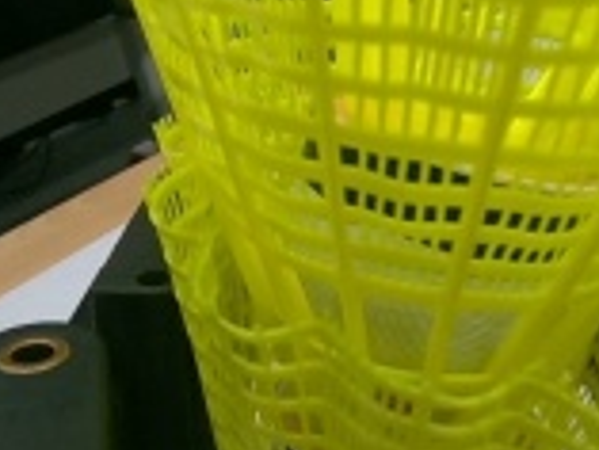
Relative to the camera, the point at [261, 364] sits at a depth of 6.8 centimetres.
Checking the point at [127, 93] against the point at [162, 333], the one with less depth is the point at [162, 333].
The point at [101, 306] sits 8.3 centimetres from the camera.
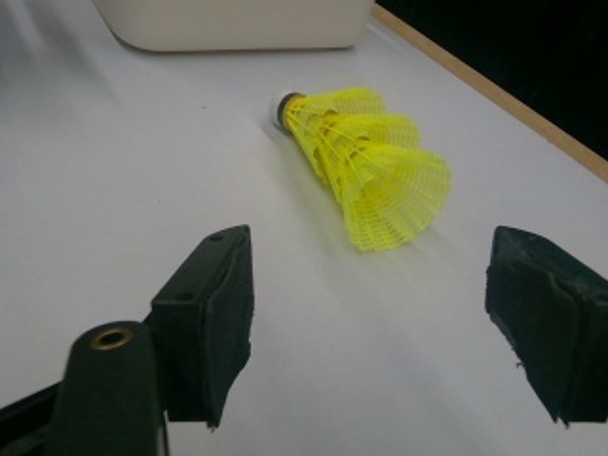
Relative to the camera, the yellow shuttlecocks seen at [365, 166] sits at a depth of 21.7 centimetres.
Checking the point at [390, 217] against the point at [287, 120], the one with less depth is the point at [390, 217].
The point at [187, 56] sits 34.9 centimetres from the camera.
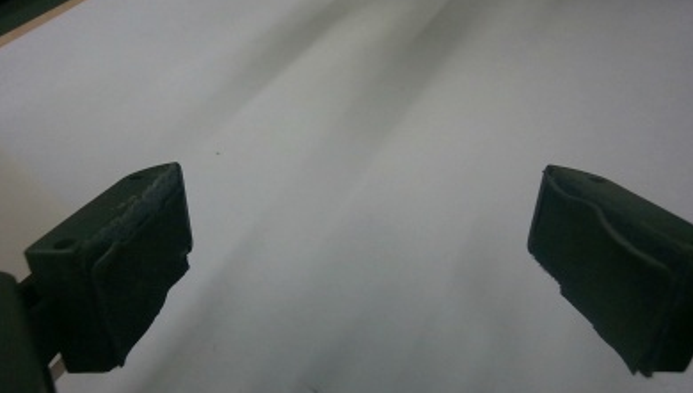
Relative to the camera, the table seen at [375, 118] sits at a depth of 19.6 centimetres.
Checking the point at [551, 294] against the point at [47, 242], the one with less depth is the point at [47, 242].
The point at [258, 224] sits 16.3 centimetres from the camera.
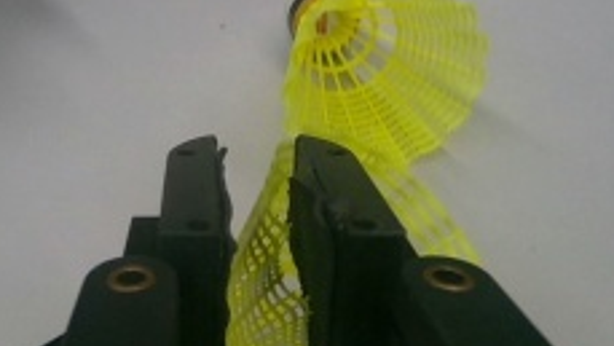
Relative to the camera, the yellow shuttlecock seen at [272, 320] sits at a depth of 10.9 centimetres.
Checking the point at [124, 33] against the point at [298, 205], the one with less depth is the point at [298, 205].
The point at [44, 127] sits 21.1 centimetres from the camera.
